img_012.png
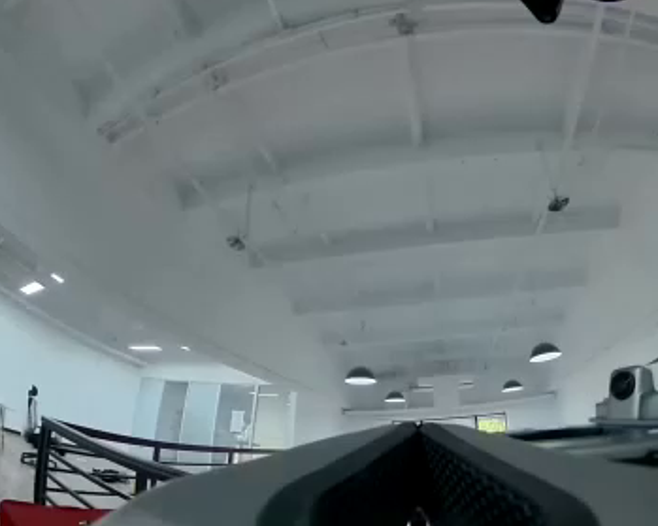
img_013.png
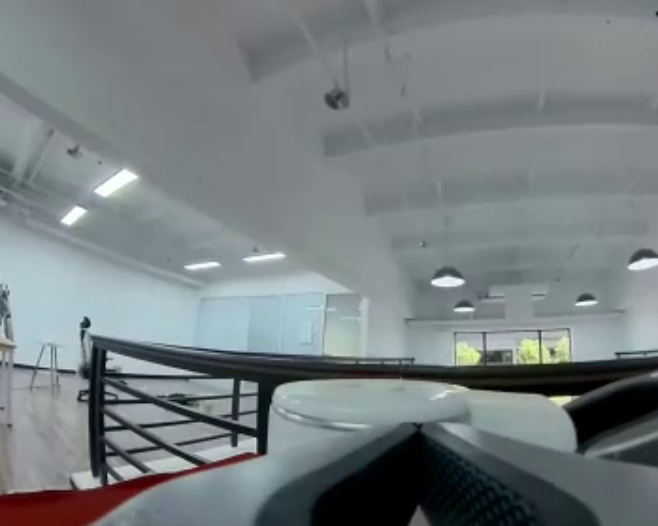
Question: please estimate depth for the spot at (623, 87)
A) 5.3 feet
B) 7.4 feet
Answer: A

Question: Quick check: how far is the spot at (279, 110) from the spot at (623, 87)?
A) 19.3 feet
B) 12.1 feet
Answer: B

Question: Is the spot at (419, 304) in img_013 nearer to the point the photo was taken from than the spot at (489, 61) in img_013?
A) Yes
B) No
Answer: B

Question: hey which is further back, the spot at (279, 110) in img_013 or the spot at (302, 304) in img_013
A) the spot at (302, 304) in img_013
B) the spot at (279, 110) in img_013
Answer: A

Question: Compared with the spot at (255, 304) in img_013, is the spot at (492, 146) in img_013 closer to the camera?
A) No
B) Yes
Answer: B

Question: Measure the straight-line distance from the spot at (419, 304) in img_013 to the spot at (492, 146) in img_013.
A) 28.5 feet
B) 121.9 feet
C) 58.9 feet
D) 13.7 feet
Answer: D

